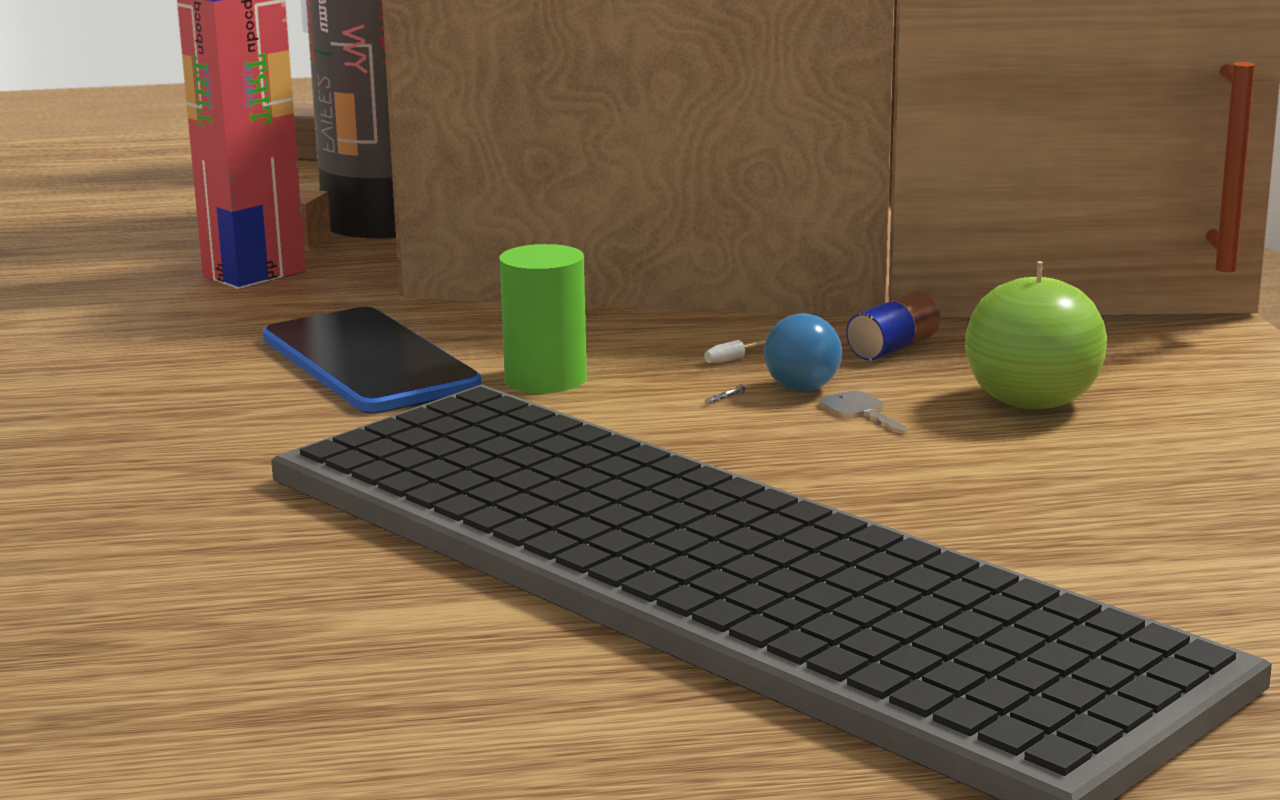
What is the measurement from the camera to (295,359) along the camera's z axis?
1.111m

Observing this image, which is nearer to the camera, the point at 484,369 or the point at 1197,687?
the point at 1197,687

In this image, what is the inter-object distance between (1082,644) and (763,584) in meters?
0.127

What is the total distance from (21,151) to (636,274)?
0.612 meters

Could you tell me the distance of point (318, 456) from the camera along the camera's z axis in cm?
94.9

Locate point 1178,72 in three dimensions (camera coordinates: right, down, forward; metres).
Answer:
(0.289, -0.176, 1.115)

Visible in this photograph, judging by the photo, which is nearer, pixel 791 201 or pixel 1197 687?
pixel 1197 687

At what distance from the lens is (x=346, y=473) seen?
0.936m

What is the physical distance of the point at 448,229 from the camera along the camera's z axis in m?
1.201

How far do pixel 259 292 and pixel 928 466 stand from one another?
18.01 inches

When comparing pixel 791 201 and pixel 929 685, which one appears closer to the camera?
pixel 929 685

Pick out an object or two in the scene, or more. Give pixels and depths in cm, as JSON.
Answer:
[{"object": "bolt", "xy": [726, 394], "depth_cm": 105.6}, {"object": "plug", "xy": [731, 351], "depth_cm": 110.5}]

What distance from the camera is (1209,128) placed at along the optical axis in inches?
44.34

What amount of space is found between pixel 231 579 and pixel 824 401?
0.324 meters

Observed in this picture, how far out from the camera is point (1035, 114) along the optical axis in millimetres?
1123

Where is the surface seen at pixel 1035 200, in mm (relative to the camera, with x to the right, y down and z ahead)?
(217, -109, 1140)

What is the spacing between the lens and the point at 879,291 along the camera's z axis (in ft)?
3.837

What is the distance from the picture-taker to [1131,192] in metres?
1.139
